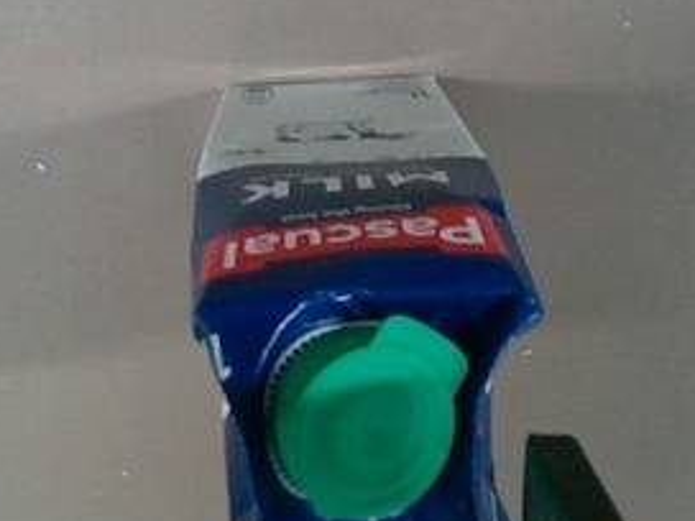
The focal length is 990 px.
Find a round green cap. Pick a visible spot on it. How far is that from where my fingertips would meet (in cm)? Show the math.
Where the fingertips would meet: at (232, 492), depth: about 16.4 cm
Round green cap: at (361, 422), depth: about 16.2 cm
Ahead = object depth - fingertip depth = 16.2 - 16.4 = -0.2 cm
Right of the fingertips: about 2.1 cm
Down from the fingertips: about -1.2 cm
Total distance = sqrt(ahead^2 + right^2 + down^2) = sqrt((-0.2)^2 + 2.1^2 + (-1.2)^2) = 2.4 cm
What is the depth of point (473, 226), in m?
0.193
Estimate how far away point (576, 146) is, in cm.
35.9
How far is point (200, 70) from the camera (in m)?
0.350
